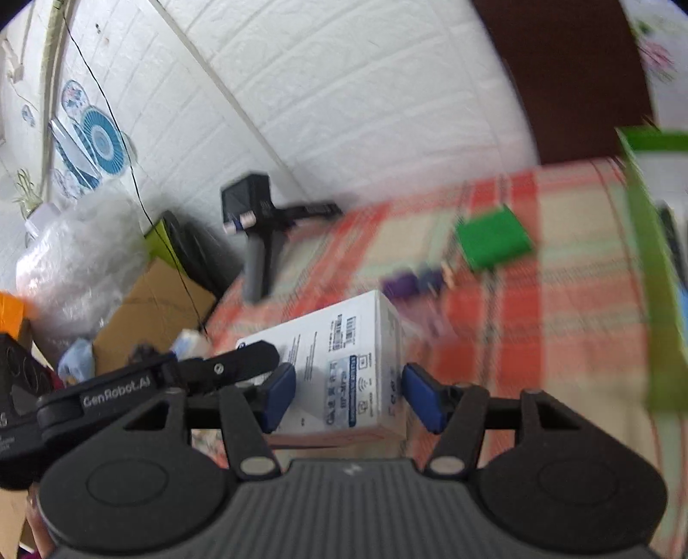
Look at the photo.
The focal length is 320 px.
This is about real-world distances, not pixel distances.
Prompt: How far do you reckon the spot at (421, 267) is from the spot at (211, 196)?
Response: 50.4 centimeters

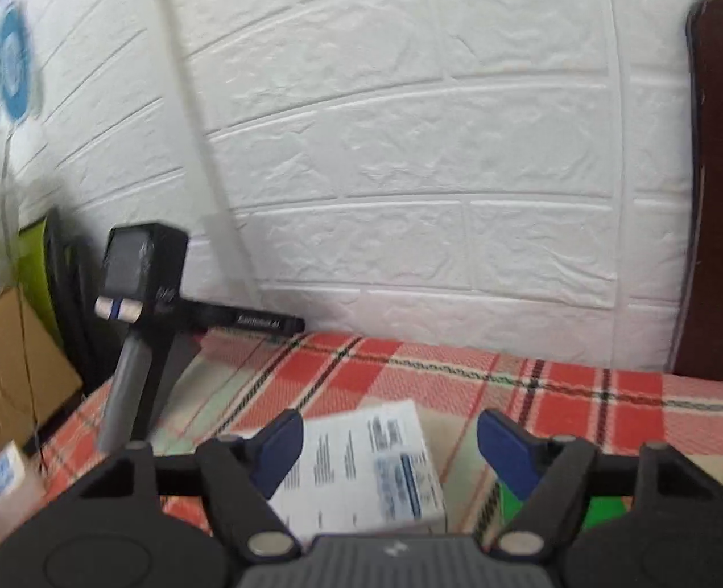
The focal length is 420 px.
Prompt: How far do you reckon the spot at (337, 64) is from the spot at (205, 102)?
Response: 13.4 centimeters

